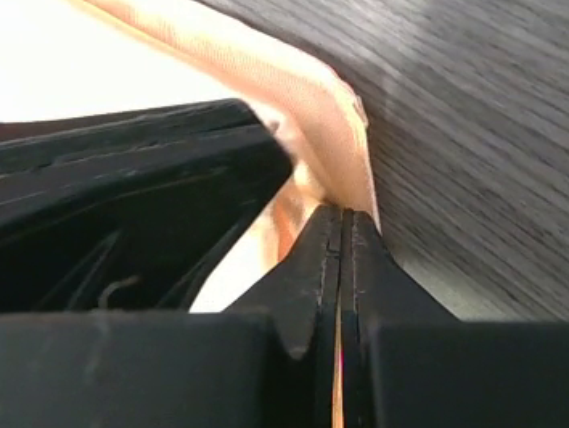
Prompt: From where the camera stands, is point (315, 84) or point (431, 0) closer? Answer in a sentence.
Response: Of point (315, 84) and point (431, 0), nearest the camera position is point (431, 0).

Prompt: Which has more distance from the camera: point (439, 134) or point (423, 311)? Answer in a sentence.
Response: Of point (423, 311) and point (439, 134), the one with the larger depth is point (439, 134).

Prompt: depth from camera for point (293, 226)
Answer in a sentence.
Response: The depth at point (293, 226) is 0.168 m.

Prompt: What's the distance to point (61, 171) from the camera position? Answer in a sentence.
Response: The z-distance from the camera to point (61, 171) is 0.103 m.

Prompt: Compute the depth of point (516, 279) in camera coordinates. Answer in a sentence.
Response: The depth of point (516, 279) is 0.120 m.

